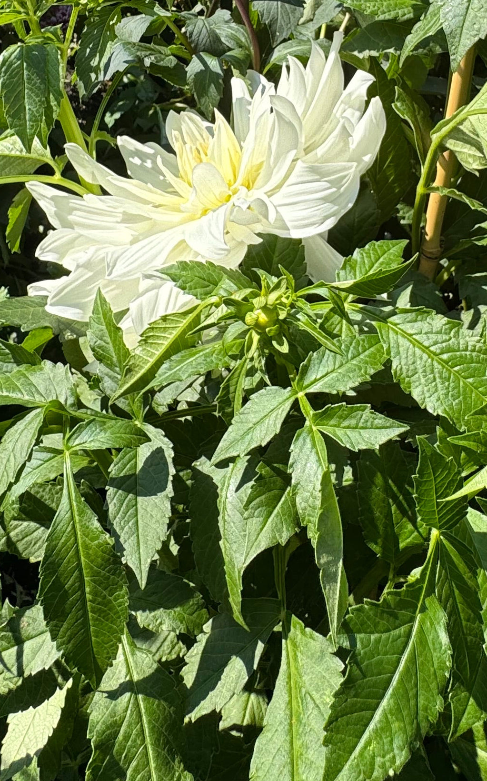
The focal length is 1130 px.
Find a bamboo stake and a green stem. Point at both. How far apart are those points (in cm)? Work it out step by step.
Bamboo stake: at (443, 171), depth ≈ 66.1 cm
Green stem: at (74, 136), depth ≈ 65.7 cm
Gap in the image plane ≈ 21.7 cm
Depth gap = 66.1 − 65.7 = 0.4 cm
Distance = √(gap in the image plane² + depth gap²) = √(21.7² + 0.4²) = 21.7 cm
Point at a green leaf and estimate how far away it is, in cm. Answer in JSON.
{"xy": [83, 585], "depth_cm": 54.9}
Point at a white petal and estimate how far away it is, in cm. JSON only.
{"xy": [314, 198], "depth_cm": 56.6}
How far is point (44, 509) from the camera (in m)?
0.654
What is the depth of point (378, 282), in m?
0.536
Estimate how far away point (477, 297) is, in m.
0.649
